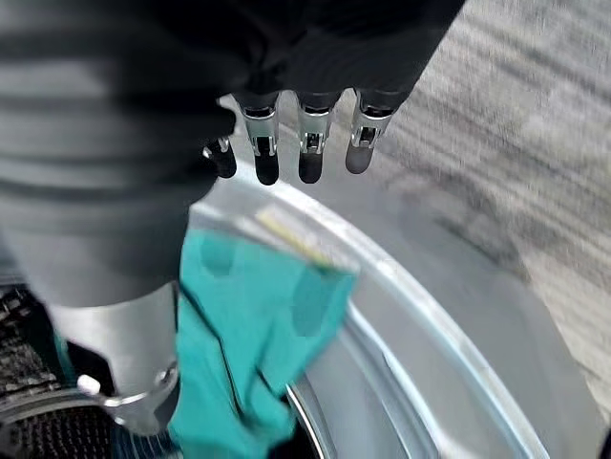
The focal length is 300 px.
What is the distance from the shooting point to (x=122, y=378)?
63 millimetres

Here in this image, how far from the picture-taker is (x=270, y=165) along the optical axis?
16.2 centimetres

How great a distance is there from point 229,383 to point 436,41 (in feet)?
0.582

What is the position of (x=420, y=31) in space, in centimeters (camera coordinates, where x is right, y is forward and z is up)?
(3.0, 6.9, 4.8)

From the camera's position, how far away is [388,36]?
0.226 ft

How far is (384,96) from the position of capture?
0.098 metres

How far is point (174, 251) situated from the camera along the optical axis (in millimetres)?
62

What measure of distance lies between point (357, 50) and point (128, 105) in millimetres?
56

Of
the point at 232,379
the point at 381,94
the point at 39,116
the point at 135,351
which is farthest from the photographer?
the point at 232,379

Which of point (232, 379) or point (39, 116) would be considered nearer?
point (39, 116)

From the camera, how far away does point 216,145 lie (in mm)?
118

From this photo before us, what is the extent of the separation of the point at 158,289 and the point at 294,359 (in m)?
0.131

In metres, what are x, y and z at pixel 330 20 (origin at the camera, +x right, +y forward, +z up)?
(0.008, 0.064, 0.047)

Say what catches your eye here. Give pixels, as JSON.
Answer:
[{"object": "teal laundry", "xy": [259, 324]}]

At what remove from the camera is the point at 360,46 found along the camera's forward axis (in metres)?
0.071

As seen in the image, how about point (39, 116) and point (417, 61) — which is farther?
point (417, 61)

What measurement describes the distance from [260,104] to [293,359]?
0.135 metres

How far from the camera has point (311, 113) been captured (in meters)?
0.136
